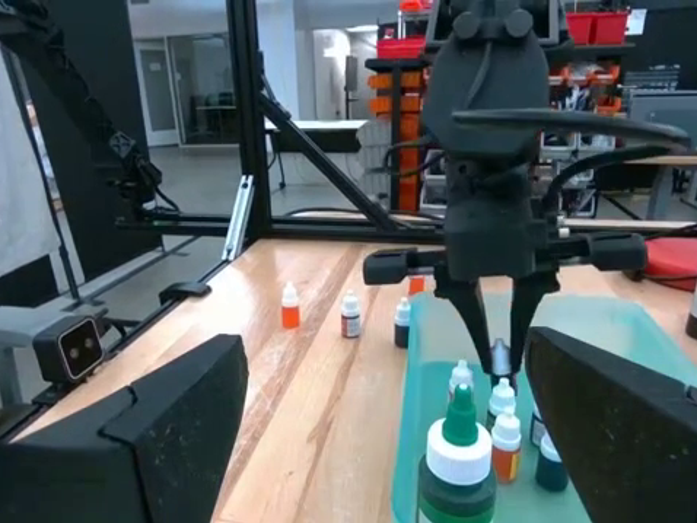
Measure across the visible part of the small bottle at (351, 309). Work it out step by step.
Actual size ≈ 4.7 cm
Edges: (351, 290), (351, 337)
Size in the image = 337 - 290 = 47 px
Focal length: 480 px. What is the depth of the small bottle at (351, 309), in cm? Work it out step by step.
Depth = focal length · actual size / size in the image = 480 · 4.7 / 47 = 48.0 cm
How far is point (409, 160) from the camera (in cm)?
235.1
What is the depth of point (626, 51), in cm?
178.7
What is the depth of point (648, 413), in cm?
6.9
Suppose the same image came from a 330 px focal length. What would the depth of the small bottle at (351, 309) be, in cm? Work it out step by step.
Depth = focal length · actual size / size in the image = 330 · 4.7 / 47 = 33.0 cm
